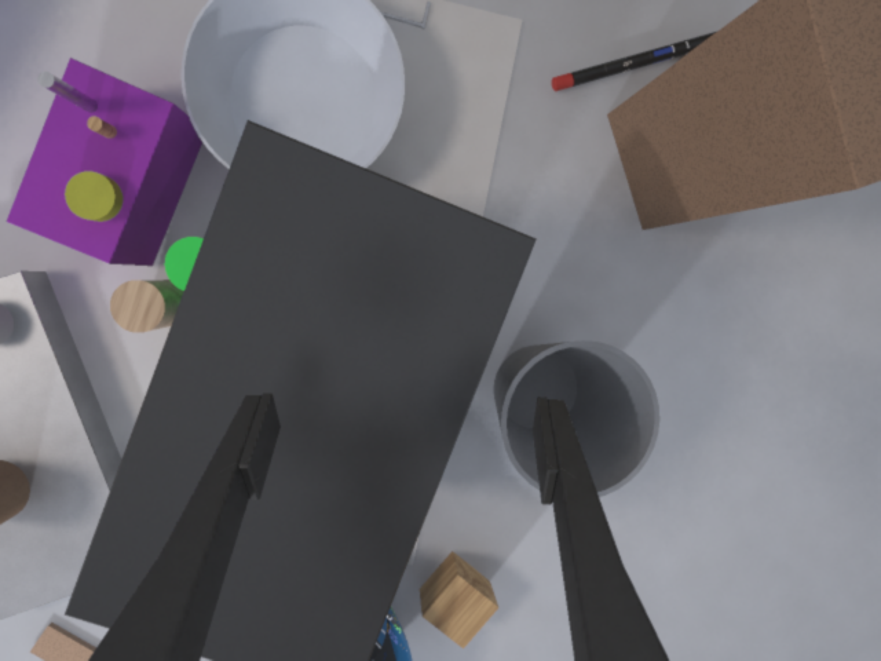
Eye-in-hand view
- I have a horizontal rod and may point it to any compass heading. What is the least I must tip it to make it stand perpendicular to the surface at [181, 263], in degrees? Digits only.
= 90
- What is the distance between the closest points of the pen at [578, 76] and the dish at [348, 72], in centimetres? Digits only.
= 11
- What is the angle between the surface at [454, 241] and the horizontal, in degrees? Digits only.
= 0
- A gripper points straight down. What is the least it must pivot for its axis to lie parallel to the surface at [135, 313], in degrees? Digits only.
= 90
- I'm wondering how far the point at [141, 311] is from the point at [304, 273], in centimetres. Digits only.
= 21
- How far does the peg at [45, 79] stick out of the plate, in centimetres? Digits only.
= 4
